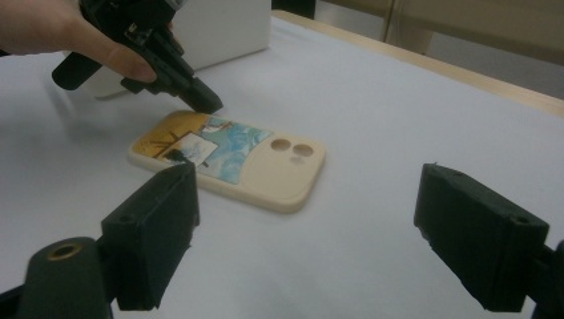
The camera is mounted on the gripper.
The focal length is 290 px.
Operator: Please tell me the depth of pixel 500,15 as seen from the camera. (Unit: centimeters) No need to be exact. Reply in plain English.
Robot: Approximately 128 centimetres.
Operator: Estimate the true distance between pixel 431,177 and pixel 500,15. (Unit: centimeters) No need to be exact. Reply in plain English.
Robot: Best guess: 164 centimetres.
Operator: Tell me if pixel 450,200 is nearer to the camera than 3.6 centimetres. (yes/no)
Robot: no
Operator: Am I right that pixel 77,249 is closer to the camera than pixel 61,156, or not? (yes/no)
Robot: yes
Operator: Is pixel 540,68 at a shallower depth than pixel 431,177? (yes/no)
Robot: no
